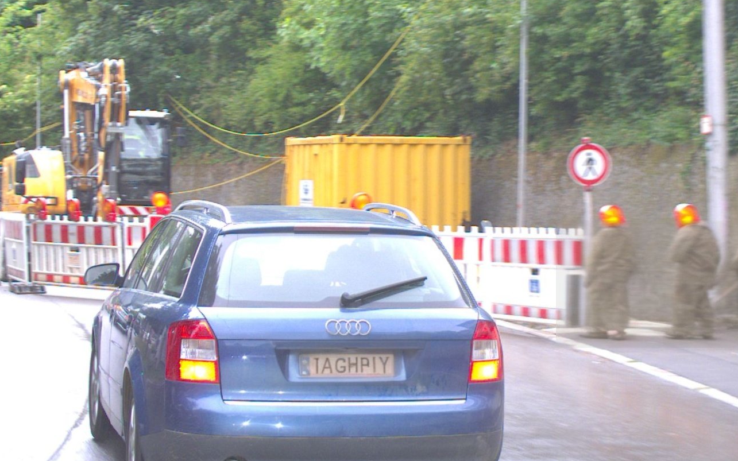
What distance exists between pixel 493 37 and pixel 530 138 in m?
1.79

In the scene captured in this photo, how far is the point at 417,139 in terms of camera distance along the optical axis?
29836 mm

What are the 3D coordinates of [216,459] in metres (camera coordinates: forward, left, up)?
(8.02, 0.62, -0.93)

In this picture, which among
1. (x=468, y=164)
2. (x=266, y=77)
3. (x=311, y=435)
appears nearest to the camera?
(x=311, y=435)

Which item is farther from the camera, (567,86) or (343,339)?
(567,86)

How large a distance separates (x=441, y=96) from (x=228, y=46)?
12.3m

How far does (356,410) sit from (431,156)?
22040 mm

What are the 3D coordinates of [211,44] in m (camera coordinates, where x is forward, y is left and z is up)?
(48.01, 3.85, 4.52)

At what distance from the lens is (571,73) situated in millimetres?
27958

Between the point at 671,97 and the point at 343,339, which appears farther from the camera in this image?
the point at 671,97

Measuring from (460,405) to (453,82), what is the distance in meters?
24.1

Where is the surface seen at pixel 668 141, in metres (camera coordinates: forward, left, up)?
(25.02, -3.81, 1.12)

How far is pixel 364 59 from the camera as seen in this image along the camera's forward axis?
118ft

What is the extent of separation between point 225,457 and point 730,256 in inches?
488

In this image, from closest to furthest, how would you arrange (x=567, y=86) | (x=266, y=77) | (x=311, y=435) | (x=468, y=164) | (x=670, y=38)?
(x=311, y=435) → (x=670, y=38) → (x=567, y=86) → (x=468, y=164) → (x=266, y=77)

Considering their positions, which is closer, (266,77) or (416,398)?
(416,398)

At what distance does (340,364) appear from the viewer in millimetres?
8008

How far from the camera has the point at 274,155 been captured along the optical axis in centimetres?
4200

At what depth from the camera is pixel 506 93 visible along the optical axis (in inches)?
1180

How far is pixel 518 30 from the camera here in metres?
29.8

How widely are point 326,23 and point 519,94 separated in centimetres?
1008

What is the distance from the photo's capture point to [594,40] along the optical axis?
27316 mm

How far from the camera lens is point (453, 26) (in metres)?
31.0
